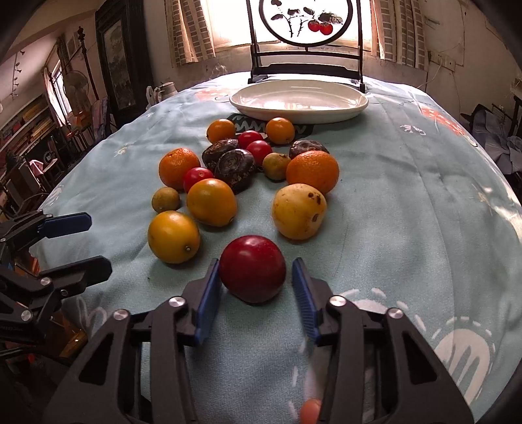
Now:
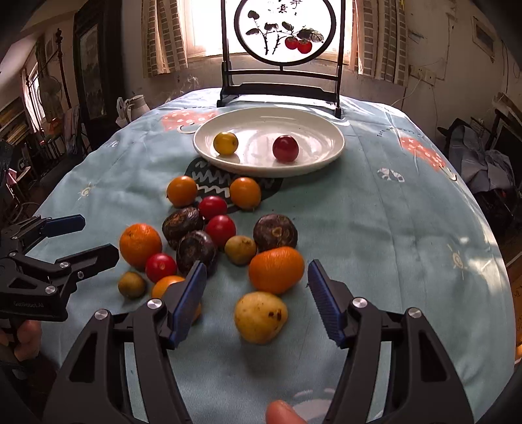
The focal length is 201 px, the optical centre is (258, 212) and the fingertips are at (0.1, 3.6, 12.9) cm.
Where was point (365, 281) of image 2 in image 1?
[398, 195]
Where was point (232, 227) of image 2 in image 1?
[269, 149]
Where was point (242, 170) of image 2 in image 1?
[276, 113]
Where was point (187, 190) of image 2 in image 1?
[225, 129]
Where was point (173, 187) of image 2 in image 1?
[212, 128]
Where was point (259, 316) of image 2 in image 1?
[298, 197]
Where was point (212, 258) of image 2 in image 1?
[250, 169]
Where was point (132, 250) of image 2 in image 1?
[172, 166]
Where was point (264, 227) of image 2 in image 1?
[299, 147]
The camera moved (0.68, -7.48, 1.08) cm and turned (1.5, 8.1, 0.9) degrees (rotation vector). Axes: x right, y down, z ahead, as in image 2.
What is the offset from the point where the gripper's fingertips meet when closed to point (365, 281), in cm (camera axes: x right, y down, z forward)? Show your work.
Match in image 1: (398, 195)
Lens distortion: too large to triangulate
Estimated depth ≈ 15.7 cm
Right of the camera ≈ 9.8 cm
Down from the camera ≈ 6.2 cm
Offset = (right, down, depth) - fingertips = (9.8, 6.2, 15.7) - (0.1, 3.6, 12.9) = (9.7, 2.6, 2.8) cm
Would the fingertips close on that exact spot? no
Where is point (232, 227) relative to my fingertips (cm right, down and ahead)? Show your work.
Match in image 1: (269, 149)
Lens distortion: small
Without the rotation = (269, 149) rotated by (-1.5, -8.1, -0.9) degrees = (240, 155)
Parallax in y = 155 - 227 = -72 px
Pixels from centre = 155 - 212 = -57 px
Depth = (focal length * move down - pixels from centre * move ahead) / parallax = (201 * (-7.48) - (-57) * 1.08) / (-72) = (-1503.48 - (-61.56)) / (-72) = -1441.92 / (-72) = 20.0 cm
Right of the camera = (x - centre x) * depth / focal length = (232 - 258) * 20.0 / 201 = -2.6 cm
Down from the camera = (y - centre y) * depth / focal length = (227 - 212) * 20.0 / 201 = 1.5 cm
Offset = (right, down, depth) - fingertips = (-2.6, 1.5, 20.0) - (0.1, 3.6, 12.9) = (-2.7, -2.1, 7.1) cm
Would the fingertips close on that exact spot? no
